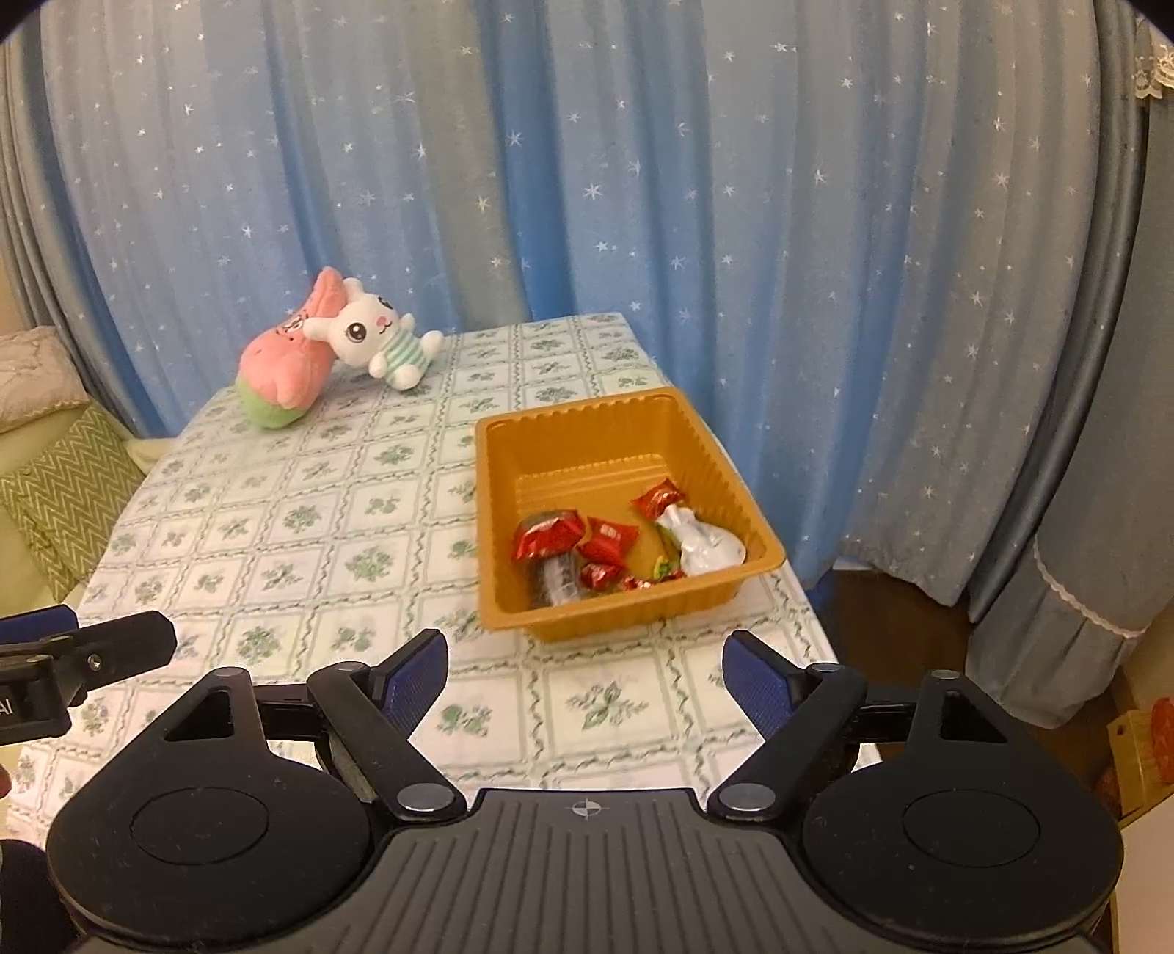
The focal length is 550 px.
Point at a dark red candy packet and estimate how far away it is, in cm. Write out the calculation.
Position in the image: (544, 534)
Endpoints: (514, 539), (585, 529)
Apparent size = √((585 - 514)² + (539 - 529)²) = 72 px
True size ≈ 5.6 cm
Depth = focal length · true size / apparent size = 550 · 5.6 / 72 = 42.8 cm
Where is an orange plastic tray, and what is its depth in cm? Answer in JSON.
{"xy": [593, 455], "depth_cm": 57.8}
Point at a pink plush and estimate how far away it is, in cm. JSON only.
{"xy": [283, 372], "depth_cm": 65.5}
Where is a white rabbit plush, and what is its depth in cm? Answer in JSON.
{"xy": [368, 336], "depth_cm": 70.0}
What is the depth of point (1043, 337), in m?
0.766
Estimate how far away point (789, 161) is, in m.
0.731
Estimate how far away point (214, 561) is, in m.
0.518
